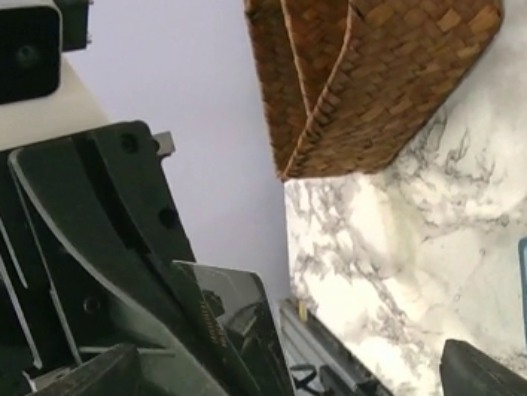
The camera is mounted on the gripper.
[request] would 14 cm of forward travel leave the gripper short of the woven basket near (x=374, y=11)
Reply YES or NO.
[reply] YES
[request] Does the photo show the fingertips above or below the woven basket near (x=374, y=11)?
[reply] below
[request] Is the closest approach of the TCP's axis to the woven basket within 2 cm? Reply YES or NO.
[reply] NO
